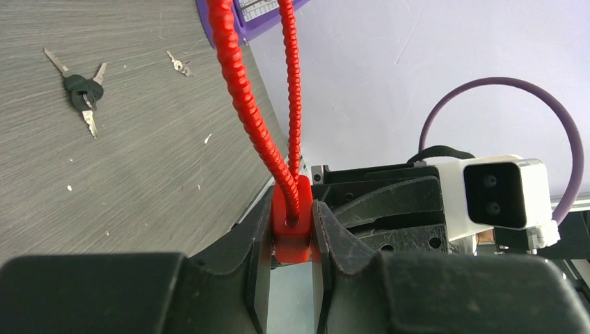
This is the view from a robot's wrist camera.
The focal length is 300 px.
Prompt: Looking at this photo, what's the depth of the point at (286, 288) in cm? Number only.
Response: 65.3

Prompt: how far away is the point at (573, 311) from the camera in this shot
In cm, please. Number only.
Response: 3.0

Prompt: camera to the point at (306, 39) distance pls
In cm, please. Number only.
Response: 70.7

